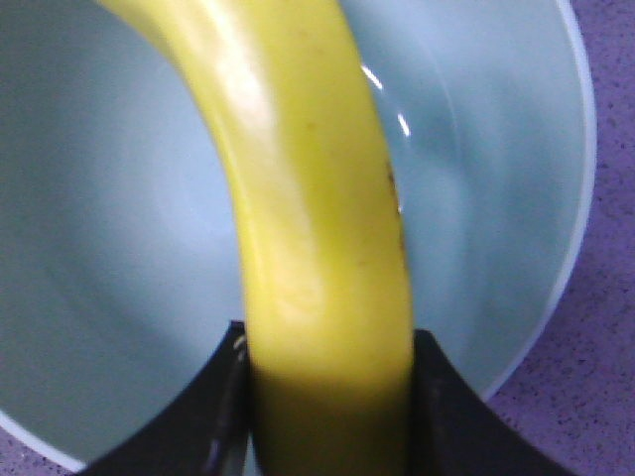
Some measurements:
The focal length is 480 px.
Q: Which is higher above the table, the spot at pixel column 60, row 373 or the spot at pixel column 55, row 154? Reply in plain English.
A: It's the spot at pixel column 60, row 373.
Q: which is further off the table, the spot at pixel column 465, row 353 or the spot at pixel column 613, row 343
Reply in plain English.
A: It's the spot at pixel column 465, row 353.
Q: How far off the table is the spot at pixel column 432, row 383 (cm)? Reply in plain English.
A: Its height is 15.3 cm.
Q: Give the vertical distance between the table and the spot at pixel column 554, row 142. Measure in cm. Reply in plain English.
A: Its height is 9.3 cm.
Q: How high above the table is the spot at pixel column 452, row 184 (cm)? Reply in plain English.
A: Its height is 4.7 cm.
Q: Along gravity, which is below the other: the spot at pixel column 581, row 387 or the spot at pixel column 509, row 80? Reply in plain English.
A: It's the spot at pixel column 581, row 387.
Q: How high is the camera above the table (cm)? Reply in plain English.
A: It's 23.2 cm up.
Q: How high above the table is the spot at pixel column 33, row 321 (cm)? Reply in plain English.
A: It's 6.6 cm up.
